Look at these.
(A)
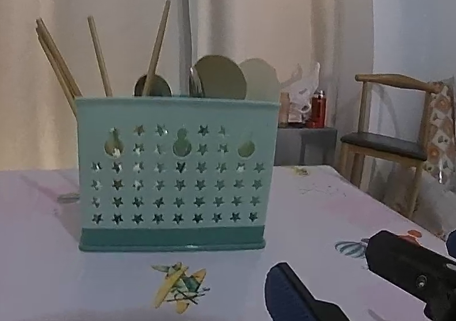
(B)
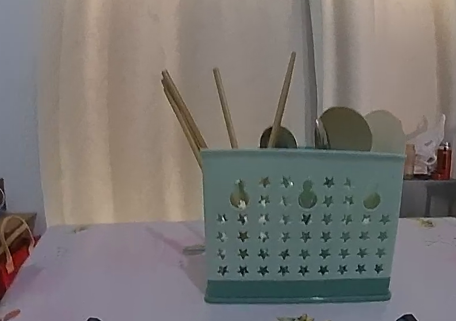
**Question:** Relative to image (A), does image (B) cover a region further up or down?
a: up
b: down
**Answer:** a

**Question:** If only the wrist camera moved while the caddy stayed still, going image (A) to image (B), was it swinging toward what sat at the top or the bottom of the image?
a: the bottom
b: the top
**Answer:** b

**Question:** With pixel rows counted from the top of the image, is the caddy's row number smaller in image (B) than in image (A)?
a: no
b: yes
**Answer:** a

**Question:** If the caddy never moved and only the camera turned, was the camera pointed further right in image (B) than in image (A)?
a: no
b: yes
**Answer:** a

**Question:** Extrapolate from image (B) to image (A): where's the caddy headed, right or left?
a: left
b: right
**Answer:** a

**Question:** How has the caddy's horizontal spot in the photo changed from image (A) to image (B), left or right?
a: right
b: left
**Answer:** a

